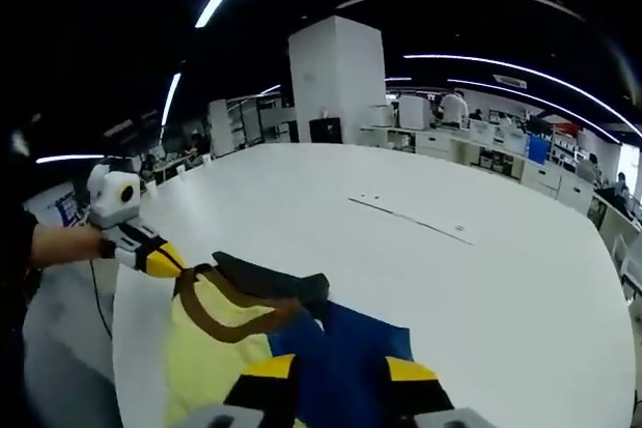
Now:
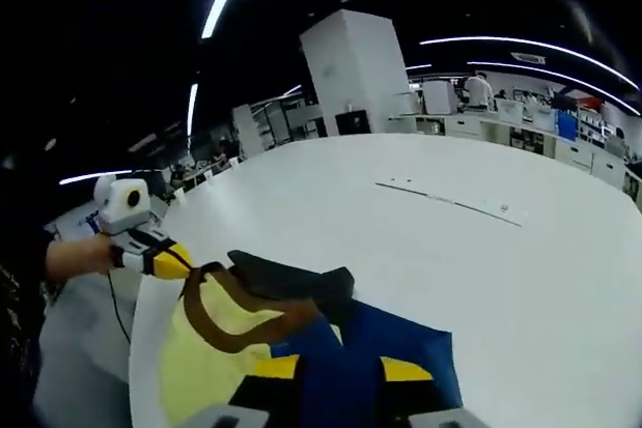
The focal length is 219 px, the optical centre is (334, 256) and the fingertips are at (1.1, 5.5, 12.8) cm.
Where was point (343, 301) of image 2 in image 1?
[320, 301]
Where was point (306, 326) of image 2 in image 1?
[295, 320]
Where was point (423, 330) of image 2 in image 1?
[386, 326]
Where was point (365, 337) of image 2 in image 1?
[339, 329]
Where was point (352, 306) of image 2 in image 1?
[327, 305]
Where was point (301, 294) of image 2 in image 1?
[286, 294]
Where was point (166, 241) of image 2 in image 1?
[156, 239]
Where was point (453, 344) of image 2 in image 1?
[411, 339]
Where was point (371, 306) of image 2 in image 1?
[342, 305]
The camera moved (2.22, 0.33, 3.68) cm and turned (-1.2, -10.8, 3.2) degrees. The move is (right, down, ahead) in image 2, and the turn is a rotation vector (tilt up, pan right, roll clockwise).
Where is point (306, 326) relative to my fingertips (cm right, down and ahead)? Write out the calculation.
Same point in image 1: (295, 320)
Lens distortion: small
With the camera's turn undone = (295, 320) rotated by (1.2, 10.8, -3.2) degrees = (340, 315)
Disparity in x = 340 - 306 = 34 px
Pixels from centre = 340 - 334 = 6 px
Depth = (focal length * move right - pixels from centre * move ahead) / disparity = (219 * 2.22 - 6 * 3.68) / 34 = (486.18 - 22.08) / 34 = 464.1 / 34 = 13.7 cm
Right of the camera ~ -1.8 cm
Down from the camera ~ 4.6 cm
Offset = (right, down, depth) - fingertips = (-1.8, 4.6, 13.7) - (1.1, 5.5, 12.8) = (-2.9, -0.9, 0.9) cm
Would the fingertips close on that exact spot? maybe
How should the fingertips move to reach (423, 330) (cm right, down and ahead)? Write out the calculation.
Same point in image 1: (386, 326)
Lens distortion: too large to triangulate
Estimated depth ~ 15.8 cm
Right of the camera ~ 7.1 cm
Down from the camera ~ 5.9 cm
Offset = (right, down, depth) - fingertips = (7.1, 5.9, 15.8) - (1.1, 5.5, 12.8) = (6.0, 0.4, 3.0) cm
Would the fingertips close on that exact spot? no
